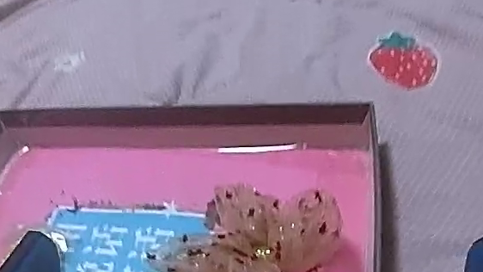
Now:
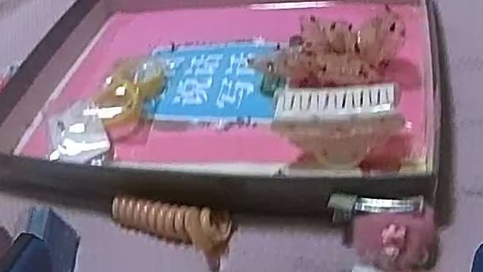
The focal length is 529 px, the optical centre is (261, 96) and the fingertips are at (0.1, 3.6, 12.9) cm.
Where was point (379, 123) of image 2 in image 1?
out of view
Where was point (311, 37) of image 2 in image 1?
[228, 221]
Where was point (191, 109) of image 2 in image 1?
out of view
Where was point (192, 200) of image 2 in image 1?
out of view
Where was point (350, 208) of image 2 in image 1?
out of view
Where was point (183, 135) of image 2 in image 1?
out of view
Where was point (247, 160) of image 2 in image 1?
out of view
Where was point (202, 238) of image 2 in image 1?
out of view
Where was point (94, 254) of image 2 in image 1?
out of view
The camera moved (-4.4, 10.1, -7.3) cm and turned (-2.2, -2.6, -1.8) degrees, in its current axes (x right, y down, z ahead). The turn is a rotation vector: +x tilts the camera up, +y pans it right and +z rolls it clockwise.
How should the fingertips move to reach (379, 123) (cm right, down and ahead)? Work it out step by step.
In image 1: out of view, so can't triangulate
Estimated depth ≈ 28.5 cm
Right of the camera = (x − centre x) × depth / focal length = (379 − 261) × 28.5 / 529 = 6.4 cm
Down from the camera = (y − centre y) × depth / focal length = (123 − 96) × 28.5 / 529 = 1.5 cm
Offset = (right, down, depth) − fingertips = (6.4, 1.5, 28.5) − (0.1, 3.6, 12.9) = (6.3, -2.1, 15.6) cm
Between the fingers? no
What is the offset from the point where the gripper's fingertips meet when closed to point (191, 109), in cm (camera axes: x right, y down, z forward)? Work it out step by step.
In image 1: out of view, so can't triangulate
Estimated depth ≈ 36.7 cm
Right of the camera = (x − centre x) × depth / focal length = (191 − 261) × 36.7 / 529 = -4.9 cm
Down from the camera = (y − centre y) × depth / focal length = (109 − 96) × 36.7 / 529 = 0.9 cm
Offset = (right, down, depth) − fingertips = (-4.9, 0.9, 36.7) − (0.1, 3.6, 12.9) = (-5.0, -2.7, 23.8) cm
Between the fingers? no
